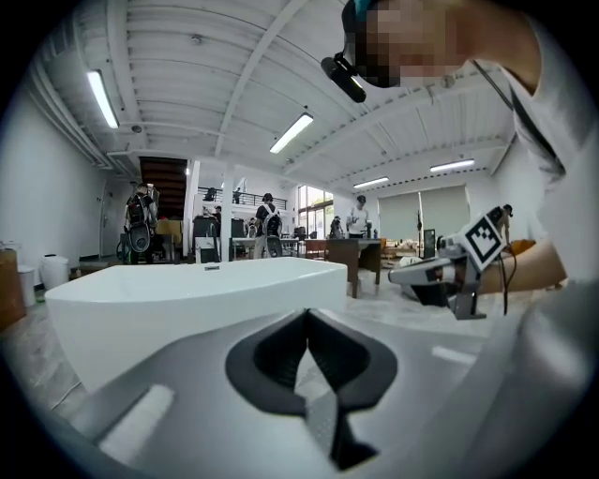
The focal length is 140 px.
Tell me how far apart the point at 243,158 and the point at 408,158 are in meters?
4.066

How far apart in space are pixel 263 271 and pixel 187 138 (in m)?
3.217

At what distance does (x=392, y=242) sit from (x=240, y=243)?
16.143 ft

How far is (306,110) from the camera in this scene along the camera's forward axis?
5.801 feet

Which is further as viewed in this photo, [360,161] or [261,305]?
[360,161]

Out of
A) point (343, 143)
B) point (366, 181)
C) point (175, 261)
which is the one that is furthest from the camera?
point (366, 181)

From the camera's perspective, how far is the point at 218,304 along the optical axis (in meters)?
0.383

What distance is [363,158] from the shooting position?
10.233ft

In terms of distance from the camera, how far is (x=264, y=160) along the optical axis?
3.344 meters

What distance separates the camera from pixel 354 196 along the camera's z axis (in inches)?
196.92

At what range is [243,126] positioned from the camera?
205.5 cm

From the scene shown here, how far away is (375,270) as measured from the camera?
6.641 feet

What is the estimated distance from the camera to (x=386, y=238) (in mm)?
4711

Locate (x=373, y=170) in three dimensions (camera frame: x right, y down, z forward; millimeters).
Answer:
(2083, -1964, 3468)

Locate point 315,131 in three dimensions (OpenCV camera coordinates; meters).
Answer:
(0.291, -2.051, 2.286)

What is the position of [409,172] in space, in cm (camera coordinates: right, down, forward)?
(329.1, -200.7, 335.7)

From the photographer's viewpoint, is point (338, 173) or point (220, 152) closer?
point (220, 152)

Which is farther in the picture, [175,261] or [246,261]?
[175,261]

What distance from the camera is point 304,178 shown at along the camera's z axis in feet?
13.713

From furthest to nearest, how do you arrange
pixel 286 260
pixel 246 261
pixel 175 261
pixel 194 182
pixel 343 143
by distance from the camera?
pixel 194 182
pixel 343 143
pixel 175 261
pixel 286 260
pixel 246 261

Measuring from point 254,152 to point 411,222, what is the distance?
519.3 centimetres

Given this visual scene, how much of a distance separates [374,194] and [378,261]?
3798 mm

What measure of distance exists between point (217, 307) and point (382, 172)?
4.630 m
